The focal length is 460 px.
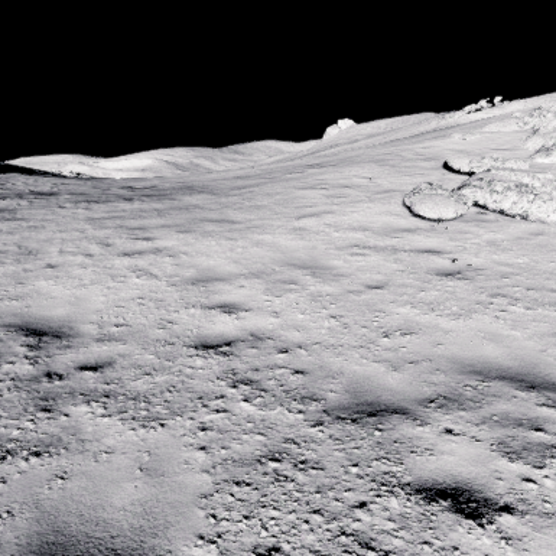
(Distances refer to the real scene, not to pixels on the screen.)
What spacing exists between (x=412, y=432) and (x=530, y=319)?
9.97 feet

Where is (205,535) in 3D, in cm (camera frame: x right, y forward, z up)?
(-47, 300, -170)

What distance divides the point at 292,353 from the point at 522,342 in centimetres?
275

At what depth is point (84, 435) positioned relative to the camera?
407cm

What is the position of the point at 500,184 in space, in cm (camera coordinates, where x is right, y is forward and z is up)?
(502, 1026, 209)

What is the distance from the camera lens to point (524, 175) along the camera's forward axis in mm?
10493

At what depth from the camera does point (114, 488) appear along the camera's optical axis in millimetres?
3438

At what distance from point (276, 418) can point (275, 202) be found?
30.0 ft

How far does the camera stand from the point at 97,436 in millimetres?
4042

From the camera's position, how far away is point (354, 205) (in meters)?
11.3

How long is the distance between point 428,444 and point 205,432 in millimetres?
1916

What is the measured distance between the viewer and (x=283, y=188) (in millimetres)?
13991

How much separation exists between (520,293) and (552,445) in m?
3.42

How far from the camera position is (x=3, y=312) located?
688cm

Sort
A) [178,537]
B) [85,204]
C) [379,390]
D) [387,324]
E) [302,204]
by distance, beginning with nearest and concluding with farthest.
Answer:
1. [178,537]
2. [379,390]
3. [387,324]
4. [302,204]
5. [85,204]

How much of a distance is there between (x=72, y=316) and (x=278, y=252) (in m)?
3.75

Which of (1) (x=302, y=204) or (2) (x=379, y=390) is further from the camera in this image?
(1) (x=302, y=204)

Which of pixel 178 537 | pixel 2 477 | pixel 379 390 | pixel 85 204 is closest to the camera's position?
pixel 178 537

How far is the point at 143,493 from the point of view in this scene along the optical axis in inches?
133

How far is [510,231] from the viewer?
9073 mm

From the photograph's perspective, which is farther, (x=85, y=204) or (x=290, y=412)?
(x=85, y=204)

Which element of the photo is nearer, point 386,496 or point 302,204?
point 386,496

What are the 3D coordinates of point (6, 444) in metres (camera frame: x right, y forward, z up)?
(-2.30, 4.00, -1.43)
